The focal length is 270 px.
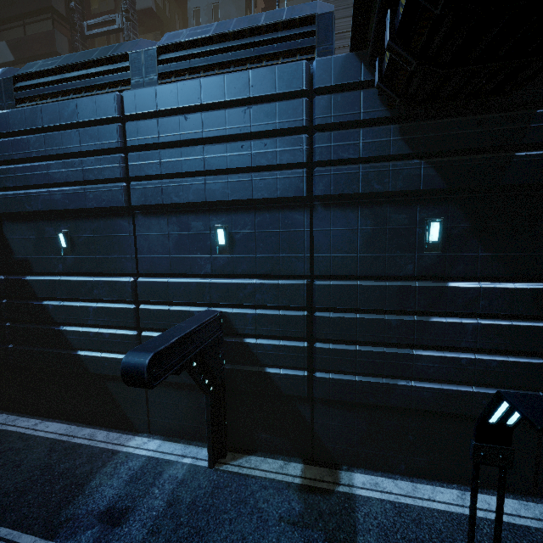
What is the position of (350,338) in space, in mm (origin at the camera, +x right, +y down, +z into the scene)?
(2286, 1919, 7824)

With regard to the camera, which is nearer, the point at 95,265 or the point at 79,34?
the point at 95,265

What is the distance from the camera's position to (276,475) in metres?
8.27

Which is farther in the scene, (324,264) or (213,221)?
(213,221)

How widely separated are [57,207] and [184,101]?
593cm

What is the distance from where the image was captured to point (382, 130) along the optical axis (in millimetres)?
7031

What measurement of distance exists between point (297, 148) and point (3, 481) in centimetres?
1322

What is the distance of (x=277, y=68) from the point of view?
293 inches

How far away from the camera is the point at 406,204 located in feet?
23.9

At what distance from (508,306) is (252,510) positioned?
8.49 m

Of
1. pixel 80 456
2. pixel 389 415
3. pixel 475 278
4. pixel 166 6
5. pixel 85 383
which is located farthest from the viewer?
pixel 166 6

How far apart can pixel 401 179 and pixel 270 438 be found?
8.85 meters

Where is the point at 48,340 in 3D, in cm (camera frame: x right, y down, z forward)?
(-856, 266, 1043)

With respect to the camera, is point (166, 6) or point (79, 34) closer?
point (79, 34)

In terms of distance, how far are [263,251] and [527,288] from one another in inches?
269

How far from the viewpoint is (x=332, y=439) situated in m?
8.52

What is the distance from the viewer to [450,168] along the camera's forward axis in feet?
22.3

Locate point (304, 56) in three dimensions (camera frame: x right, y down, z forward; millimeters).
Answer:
(924, -6087, 7684)

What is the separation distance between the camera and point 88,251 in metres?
9.80

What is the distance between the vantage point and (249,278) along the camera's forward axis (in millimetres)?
8562

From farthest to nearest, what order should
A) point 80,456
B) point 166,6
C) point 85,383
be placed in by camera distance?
point 166,6 > point 85,383 > point 80,456

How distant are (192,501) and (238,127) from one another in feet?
34.8

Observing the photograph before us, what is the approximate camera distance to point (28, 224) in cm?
1028
